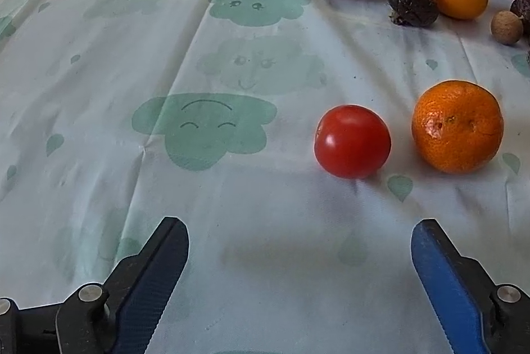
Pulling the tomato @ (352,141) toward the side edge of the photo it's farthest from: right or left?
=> left
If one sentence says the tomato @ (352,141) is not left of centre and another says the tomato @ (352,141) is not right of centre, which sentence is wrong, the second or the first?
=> the second
